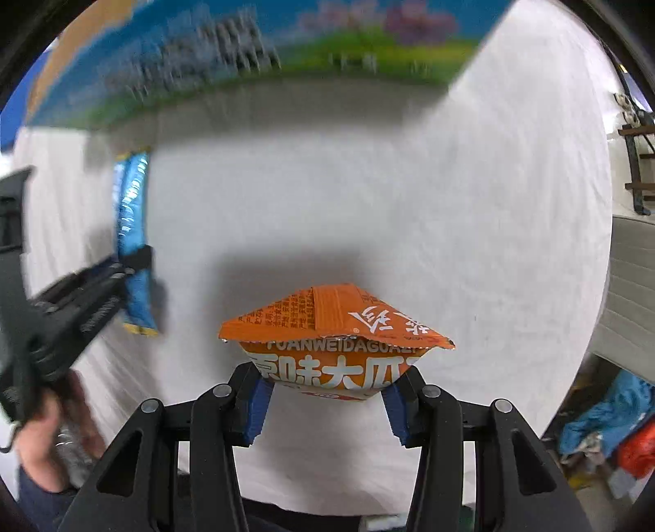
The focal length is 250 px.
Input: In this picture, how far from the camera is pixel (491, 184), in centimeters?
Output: Approx. 12.4 cm
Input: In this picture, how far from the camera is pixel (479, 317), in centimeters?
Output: Approx. 14.4 cm
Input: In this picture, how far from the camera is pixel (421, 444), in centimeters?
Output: Approx. 6.2 cm
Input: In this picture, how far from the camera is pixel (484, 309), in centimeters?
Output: Approx. 14.2 cm
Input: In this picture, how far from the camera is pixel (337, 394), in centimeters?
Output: Approx. 8.1 cm
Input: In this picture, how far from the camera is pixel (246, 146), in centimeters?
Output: Approx. 13.8 cm
